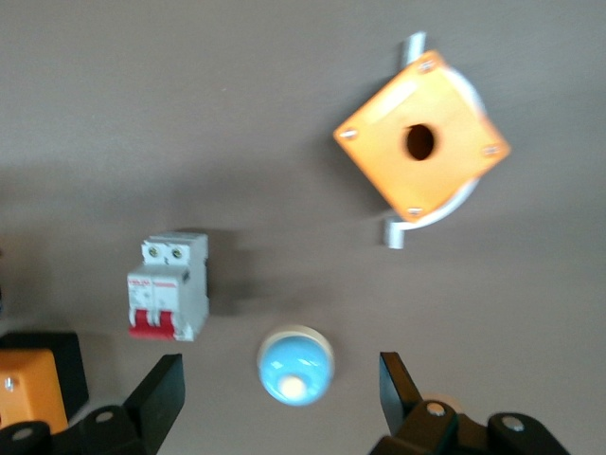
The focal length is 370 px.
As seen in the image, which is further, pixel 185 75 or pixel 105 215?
pixel 105 215

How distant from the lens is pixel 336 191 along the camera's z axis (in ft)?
0.957

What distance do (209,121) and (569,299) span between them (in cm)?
32.7

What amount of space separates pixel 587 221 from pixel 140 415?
0.330m

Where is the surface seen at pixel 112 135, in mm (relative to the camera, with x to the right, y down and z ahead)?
(-154, -75, 291)

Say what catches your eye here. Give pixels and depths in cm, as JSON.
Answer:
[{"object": "blue dome", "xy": [294, 363], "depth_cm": 29.3}]

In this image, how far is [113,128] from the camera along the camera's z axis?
29.0 centimetres

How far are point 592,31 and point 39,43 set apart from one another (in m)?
0.405

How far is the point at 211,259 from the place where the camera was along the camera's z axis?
12.28 inches

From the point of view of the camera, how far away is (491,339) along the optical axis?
0.315 metres

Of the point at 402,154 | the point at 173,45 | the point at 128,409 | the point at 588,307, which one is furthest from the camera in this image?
the point at 588,307

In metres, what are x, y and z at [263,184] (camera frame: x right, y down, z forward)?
(-0.033, -0.036, 0.294)

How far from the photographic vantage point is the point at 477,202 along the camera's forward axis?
28.8 centimetres

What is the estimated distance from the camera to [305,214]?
0.976 feet

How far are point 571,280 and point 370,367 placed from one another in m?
0.182

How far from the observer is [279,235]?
30.3cm

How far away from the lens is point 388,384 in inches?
5.15

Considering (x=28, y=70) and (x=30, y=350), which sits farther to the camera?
(x=30, y=350)
